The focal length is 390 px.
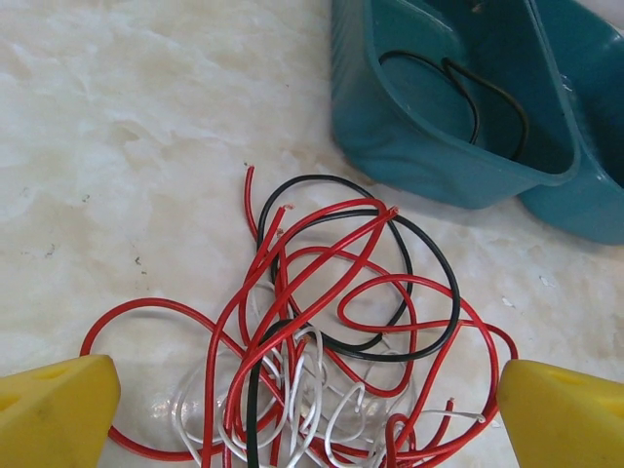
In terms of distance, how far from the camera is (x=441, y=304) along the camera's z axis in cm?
23.4

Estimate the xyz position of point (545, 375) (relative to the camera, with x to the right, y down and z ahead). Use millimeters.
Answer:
(50, 29, 79)

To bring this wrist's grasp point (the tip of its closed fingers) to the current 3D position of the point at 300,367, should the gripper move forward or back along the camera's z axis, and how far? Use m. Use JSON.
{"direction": "forward", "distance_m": 0.075}

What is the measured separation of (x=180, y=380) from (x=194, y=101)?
0.490 feet

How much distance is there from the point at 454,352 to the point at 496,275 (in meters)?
0.074

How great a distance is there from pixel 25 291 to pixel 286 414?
0.379ft

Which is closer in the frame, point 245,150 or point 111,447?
point 111,447

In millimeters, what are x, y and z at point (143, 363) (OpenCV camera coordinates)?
(-66, 51, 156)

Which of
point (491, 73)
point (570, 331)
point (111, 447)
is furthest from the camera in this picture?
point (491, 73)

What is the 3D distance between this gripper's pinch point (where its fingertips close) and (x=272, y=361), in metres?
0.083

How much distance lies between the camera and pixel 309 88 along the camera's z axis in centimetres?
26.2

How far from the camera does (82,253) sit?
16.2 cm

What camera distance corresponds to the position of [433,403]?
20.4 cm

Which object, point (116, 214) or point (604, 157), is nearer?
point (116, 214)

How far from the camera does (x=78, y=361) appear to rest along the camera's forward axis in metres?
0.085

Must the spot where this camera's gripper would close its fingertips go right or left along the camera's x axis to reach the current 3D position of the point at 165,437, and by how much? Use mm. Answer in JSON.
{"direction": "left", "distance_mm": 56}

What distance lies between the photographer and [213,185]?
20.1cm

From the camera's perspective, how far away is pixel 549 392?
3.00 inches

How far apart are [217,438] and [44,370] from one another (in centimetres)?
9.0

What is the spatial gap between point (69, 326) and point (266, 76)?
185 millimetres

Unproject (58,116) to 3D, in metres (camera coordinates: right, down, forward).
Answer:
(-0.118, -0.058, 0.181)

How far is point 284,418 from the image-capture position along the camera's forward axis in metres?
0.161

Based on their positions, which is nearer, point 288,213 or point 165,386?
point 165,386

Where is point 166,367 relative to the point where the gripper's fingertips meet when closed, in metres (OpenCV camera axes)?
(-0.059, 0.020, 0.065)

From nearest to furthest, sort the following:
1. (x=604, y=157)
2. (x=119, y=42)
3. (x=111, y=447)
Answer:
1. (x=111, y=447)
2. (x=119, y=42)
3. (x=604, y=157)

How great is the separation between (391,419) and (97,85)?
220mm

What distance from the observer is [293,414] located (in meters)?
0.162
